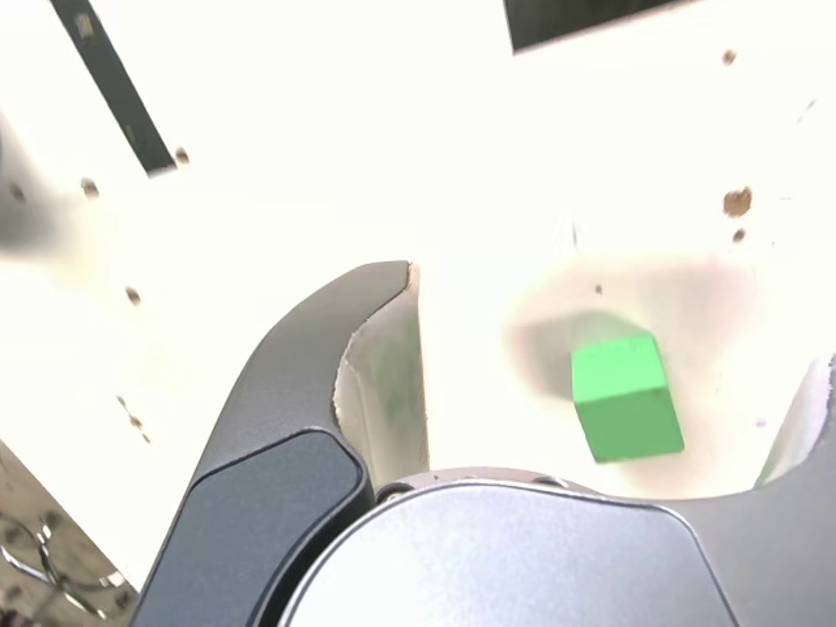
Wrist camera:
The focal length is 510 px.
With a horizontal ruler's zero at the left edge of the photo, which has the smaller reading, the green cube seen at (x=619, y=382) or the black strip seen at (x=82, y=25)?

the black strip

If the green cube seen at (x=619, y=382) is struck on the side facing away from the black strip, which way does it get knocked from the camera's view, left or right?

left

